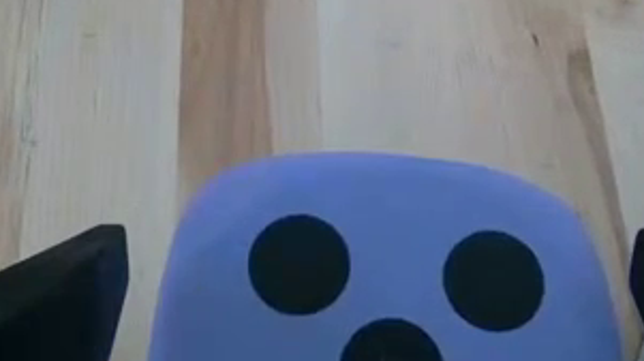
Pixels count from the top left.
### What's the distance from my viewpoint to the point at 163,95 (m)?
0.215 meters

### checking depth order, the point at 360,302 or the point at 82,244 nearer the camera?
the point at 82,244

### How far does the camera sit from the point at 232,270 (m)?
0.118 meters

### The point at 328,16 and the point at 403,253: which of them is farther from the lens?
the point at 328,16

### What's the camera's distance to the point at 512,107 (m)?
0.218 meters

